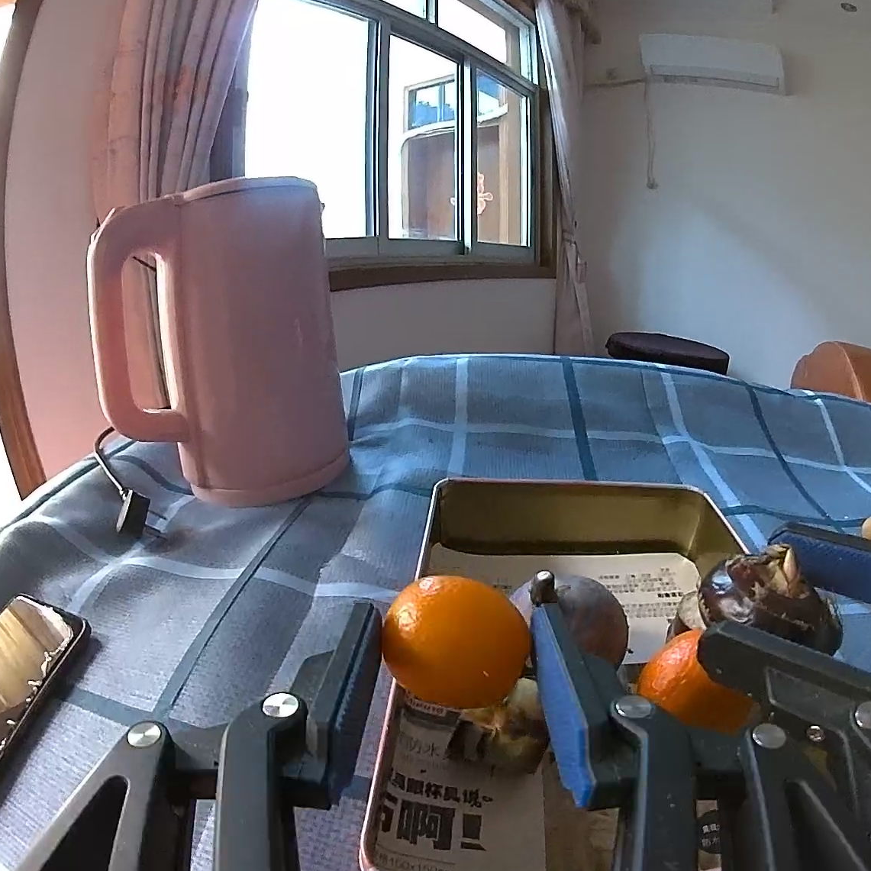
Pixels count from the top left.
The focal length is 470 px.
If someone viewed this photo upside down, would the pink kettle located at (254, 418) look higher than the orange located at (457, 642) to them?
no
To fill a windowsill from end to end, which would you need a smaller number of, the orange located at (457, 642) or the pink kettle located at (254, 418)?
the pink kettle
If the pink kettle located at (254, 418)'s image x-coordinate (increasing rightward) were mistakenly reported using the orange located at (457, 642)'s, would the value be too large or too small?
too large
In a horizontally flipped copy of this photo, which side would the pink kettle located at (254, 418) be on compared with the orange located at (457, 642), right or left?
right
Which is more likely to get stuck when fed through a small hole, the pink kettle located at (254, 418) or the orange located at (457, 642)?
the pink kettle
